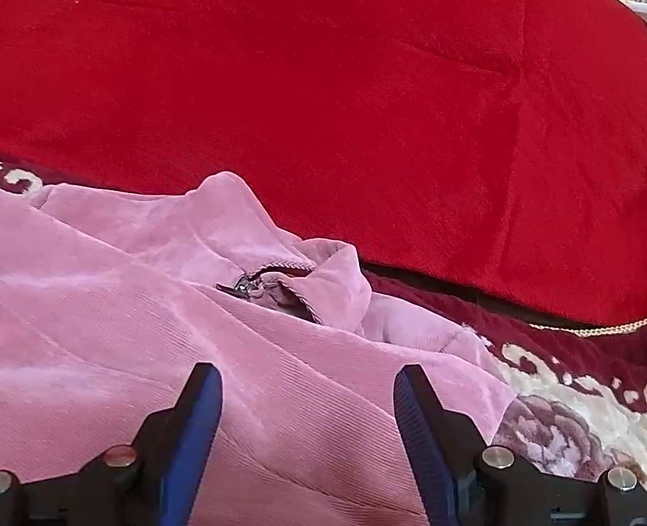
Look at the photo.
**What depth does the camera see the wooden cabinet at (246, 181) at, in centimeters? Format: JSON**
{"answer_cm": null}

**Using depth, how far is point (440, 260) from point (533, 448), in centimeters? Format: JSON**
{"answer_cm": 22.3}

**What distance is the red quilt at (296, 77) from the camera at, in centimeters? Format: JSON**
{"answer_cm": 46.1}

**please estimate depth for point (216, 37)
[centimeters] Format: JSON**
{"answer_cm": 46.4}

